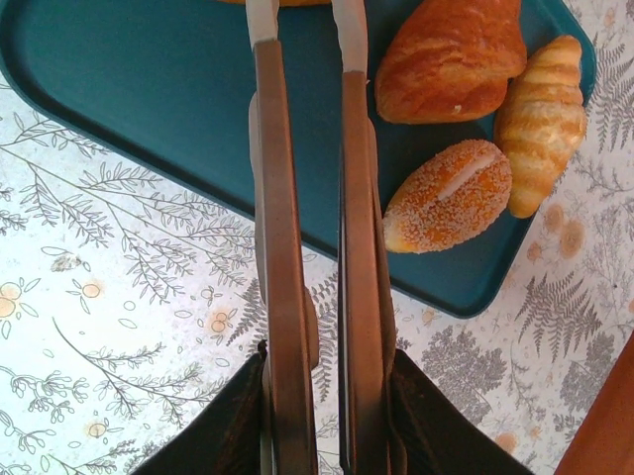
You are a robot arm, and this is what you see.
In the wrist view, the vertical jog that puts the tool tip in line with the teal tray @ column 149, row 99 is 1.8 inches up.
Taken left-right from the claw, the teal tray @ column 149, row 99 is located 3.7 inches to the left.
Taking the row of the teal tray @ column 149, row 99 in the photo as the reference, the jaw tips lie below it.
